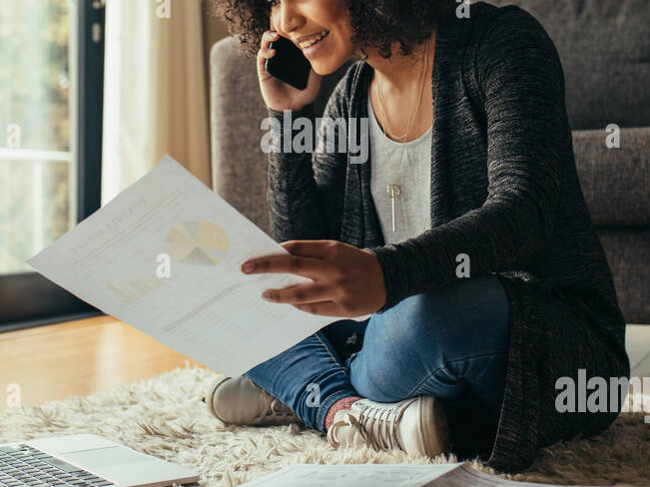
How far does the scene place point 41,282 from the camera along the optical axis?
10.3ft

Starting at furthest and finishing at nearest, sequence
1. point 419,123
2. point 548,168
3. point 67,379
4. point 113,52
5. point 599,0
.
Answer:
1. point 113,52
2. point 599,0
3. point 67,379
4. point 419,123
5. point 548,168

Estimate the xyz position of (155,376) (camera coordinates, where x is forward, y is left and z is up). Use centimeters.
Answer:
(189, 32, -25)

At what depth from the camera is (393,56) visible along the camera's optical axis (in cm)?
128

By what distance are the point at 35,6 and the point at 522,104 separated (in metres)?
2.55

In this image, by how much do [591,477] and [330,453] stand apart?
0.29 m

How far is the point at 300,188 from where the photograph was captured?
4.51 ft

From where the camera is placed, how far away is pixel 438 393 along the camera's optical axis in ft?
3.70

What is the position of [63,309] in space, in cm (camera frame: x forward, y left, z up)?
(327, 85, -21)

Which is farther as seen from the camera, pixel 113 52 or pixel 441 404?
pixel 113 52

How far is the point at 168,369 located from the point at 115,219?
1268 millimetres

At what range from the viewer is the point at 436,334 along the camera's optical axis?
1077 mm

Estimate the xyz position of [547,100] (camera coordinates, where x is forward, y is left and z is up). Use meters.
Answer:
(1.09, -0.24, 0.16)

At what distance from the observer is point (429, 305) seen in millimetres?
1071

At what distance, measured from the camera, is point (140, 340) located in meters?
2.59

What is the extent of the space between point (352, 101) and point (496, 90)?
11.5 inches

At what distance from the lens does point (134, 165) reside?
3.20m

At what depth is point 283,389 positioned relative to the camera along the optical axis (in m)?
1.34

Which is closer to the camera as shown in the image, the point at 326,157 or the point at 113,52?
the point at 326,157

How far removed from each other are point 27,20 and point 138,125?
0.51 meters

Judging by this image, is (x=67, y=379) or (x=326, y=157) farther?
(x=67, y=379)

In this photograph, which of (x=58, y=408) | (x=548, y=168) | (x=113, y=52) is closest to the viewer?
(x=548, y=168)

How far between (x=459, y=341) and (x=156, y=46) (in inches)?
92.4
